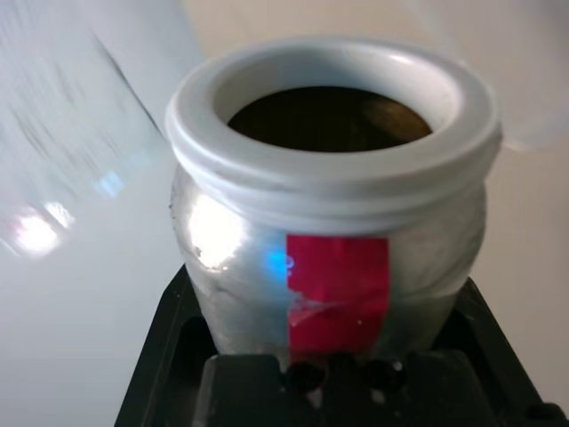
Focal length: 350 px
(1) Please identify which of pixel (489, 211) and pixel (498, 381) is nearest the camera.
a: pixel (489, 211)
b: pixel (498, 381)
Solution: b
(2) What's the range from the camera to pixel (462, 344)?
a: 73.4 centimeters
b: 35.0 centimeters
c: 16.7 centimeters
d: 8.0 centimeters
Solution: d
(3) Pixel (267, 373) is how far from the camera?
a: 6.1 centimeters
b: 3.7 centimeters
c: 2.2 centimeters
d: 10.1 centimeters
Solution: a
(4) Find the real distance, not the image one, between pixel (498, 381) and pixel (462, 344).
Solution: 1.2 centimeters
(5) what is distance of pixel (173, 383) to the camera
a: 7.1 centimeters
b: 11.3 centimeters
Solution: a
